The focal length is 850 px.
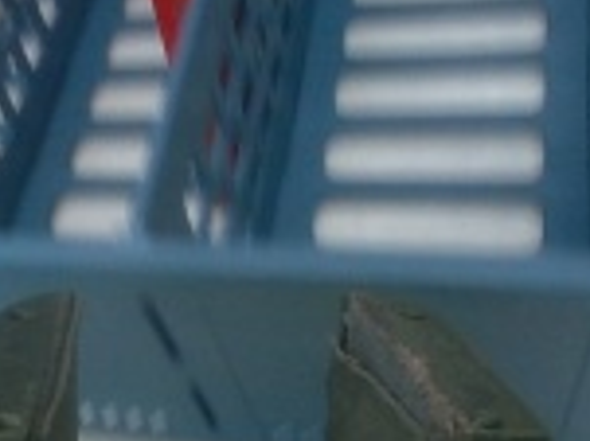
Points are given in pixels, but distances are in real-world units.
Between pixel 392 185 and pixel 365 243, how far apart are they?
20 mm

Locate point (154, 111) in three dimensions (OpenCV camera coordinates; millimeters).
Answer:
(-47, -36, 280)

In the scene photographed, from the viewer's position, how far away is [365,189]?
251mm

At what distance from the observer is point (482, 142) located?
0.256 metres

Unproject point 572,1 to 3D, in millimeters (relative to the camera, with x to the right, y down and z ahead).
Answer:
(80, -64, 280)

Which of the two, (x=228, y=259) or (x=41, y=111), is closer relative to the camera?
(x=228, y=259)

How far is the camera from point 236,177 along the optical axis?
21.2cm

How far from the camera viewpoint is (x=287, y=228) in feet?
0.809

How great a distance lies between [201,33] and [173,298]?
0.058 metres

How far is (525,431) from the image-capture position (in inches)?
2.87

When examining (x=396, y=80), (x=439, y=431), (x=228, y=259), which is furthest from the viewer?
(x=396, y=80)

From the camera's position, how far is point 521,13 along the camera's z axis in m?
0.282

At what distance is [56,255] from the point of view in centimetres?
14.2

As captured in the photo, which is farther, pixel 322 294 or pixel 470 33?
pixel 470 33

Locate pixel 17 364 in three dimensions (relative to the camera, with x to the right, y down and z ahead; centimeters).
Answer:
(-2.6, 1.4, 7.7)

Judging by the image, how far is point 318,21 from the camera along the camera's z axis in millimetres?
292

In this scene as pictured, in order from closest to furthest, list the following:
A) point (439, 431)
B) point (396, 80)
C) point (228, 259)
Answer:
1. point (439, 431)
2. point (228, 259)
3. point (396, 80)

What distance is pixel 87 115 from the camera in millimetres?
283

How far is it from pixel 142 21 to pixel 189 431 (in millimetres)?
163

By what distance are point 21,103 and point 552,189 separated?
0.158m

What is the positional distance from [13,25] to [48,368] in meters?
0.206

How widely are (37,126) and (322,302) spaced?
0.166 meters
